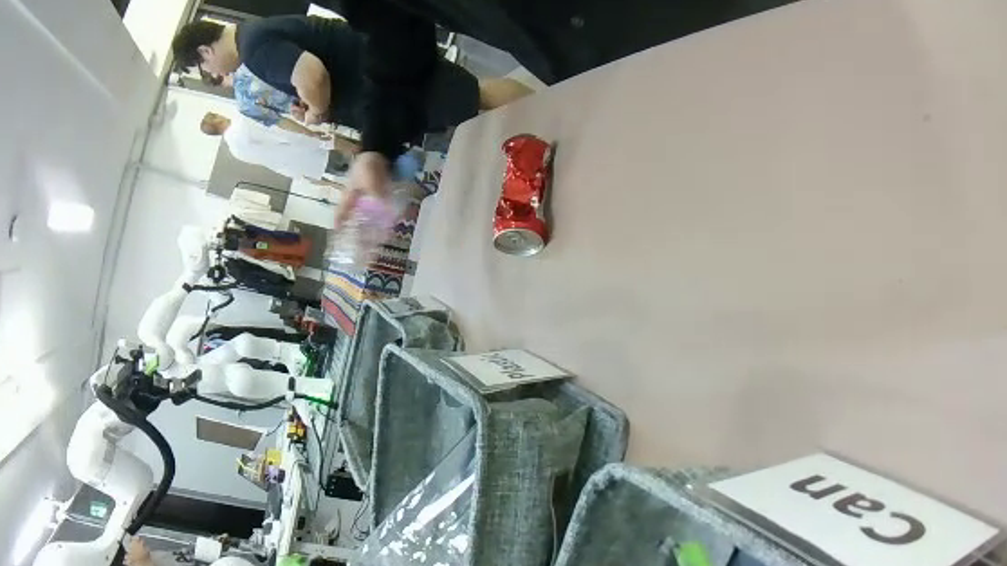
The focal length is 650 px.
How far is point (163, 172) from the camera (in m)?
4.977
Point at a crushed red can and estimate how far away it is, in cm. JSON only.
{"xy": [520, 220], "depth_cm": 62.0}
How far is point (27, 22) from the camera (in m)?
2.281
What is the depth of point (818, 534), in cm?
21.3
